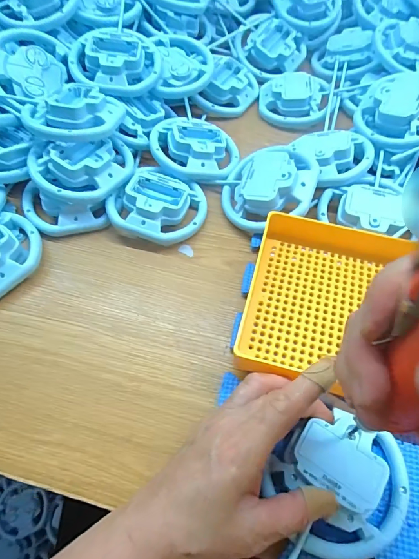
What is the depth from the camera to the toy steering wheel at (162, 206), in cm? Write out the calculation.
Edge pixels: (105, 206), (207, 206)
Physical size across the view ≈ 10.7 cm
Size in the image = 207 − 105 = 102 px
Focal length ≈ 370 px
Distance = focal length × physical size / size in the image = 370 × 10.7 / 102 = 38.8 cm
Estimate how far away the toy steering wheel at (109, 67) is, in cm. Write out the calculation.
Edge pixels: (67, 62), (162, 63)
Physical size across the view ≈ 11.2 cm
Size in the image = √((162 − 67)² + (63 − 62)²) = 95 px
Distance = focal length × physical size / size in the image = 370 × 11.2 / 95 = 43.6 cm
